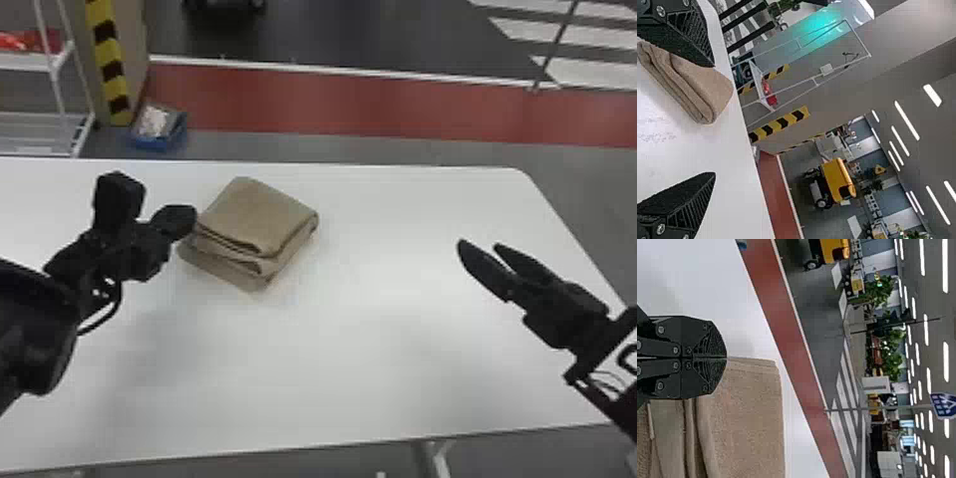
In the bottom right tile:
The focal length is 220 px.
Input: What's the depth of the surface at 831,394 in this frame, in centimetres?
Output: Around 415.7 cm.
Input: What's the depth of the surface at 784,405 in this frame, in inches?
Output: It's 18.1 in away.
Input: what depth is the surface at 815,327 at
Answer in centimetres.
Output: Close to 388.0 cm.
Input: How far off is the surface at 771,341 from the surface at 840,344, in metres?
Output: Straight line: 5.336 m.
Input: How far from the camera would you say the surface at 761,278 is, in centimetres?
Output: The camera is 226.1 cm from the surface at 761,278.
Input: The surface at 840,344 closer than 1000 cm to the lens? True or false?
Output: True.
